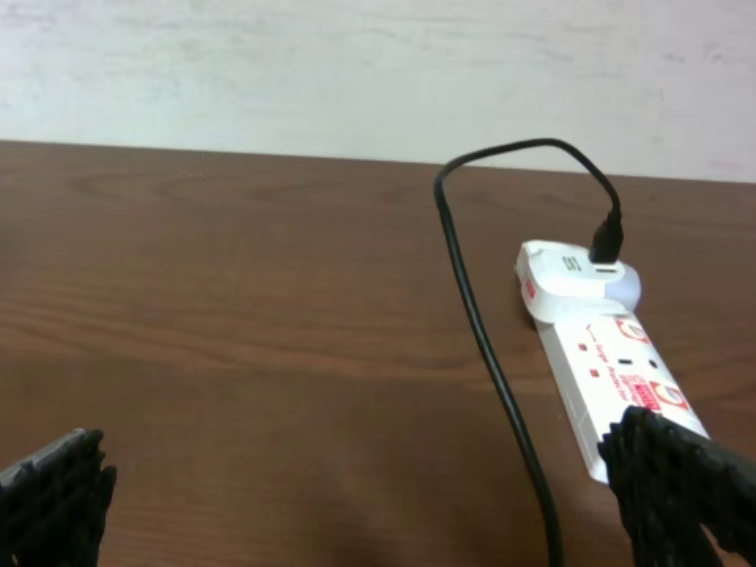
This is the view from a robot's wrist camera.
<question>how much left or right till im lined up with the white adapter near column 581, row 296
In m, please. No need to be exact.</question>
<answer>0.15 m right</answer>
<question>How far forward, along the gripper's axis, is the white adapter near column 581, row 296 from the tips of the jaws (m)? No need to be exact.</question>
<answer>Roughly 0.22 m</answer>
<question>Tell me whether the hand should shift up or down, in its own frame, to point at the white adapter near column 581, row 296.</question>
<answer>Down</answer>
